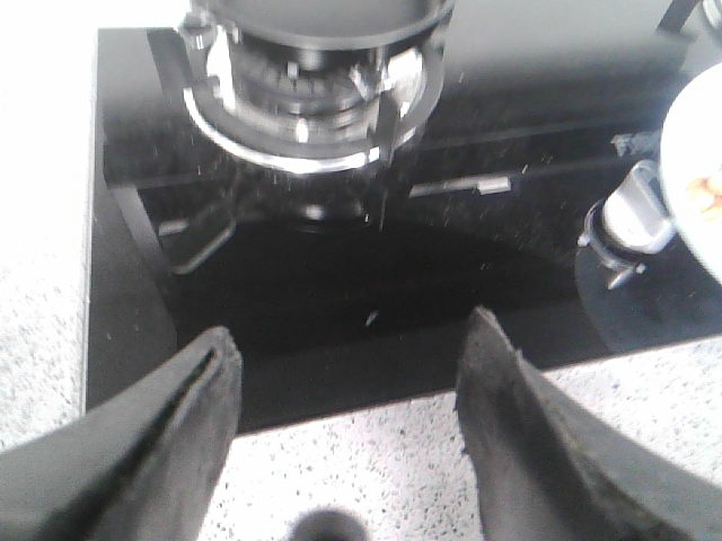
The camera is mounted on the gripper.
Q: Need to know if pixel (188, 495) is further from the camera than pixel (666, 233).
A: no
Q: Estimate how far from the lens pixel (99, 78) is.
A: 39.5 centimeters
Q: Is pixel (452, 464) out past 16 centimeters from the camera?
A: yes
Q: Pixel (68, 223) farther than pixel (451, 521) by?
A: 7.5 centimeters
